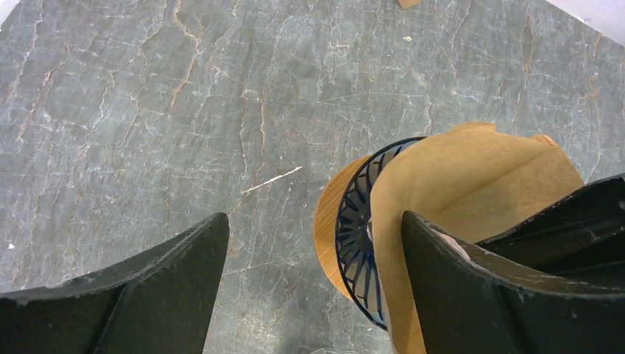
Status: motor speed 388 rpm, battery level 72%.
Input: How far away does point (444,122) sit from the point where this was shot? Roughly is fine.
Output: 37 cm.
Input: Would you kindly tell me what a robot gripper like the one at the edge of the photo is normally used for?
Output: It is normally used for grasping and holding objects.
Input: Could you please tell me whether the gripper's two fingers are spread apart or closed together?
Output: The gripper's two fingers are spread apart.
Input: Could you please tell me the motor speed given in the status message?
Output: The motor speed is 388 rpm.
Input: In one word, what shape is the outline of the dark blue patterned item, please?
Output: Round
